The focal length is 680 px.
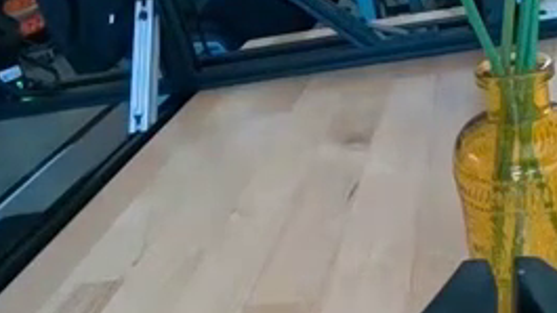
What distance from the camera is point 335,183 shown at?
51.7cm

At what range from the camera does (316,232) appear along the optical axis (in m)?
0.462

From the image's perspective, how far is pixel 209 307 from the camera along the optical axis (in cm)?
41.8

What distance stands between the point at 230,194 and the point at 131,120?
0.779 ft

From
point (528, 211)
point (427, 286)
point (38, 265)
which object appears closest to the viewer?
point (528, 211)

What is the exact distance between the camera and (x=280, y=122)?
670mm

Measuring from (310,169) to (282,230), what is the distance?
3.50 inches

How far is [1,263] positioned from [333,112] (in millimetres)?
302

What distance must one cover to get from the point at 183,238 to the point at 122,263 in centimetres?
4.3

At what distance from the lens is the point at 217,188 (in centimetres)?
57.1

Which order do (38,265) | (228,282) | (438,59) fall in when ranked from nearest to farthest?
(228,282), (38,265), (438,59)

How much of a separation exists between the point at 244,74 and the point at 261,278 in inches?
16.92

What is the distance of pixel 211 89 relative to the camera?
0.835 metres

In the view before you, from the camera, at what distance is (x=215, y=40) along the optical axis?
85.3cm

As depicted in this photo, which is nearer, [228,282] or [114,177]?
[228,282]

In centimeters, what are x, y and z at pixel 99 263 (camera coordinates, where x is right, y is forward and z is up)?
(-12.0, 50.8, -7.5)

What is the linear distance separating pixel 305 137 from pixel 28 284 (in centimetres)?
24.5

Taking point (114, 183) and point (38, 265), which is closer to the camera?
point (38, 265)

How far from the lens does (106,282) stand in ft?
1.575

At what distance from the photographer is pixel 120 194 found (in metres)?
0.611

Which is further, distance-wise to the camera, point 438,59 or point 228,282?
point 438,59

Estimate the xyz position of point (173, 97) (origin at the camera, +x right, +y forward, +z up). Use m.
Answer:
(-0.115, 0.831, 0.067)

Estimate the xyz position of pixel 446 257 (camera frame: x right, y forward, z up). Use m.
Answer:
(0.098, 0.391, -0.059)
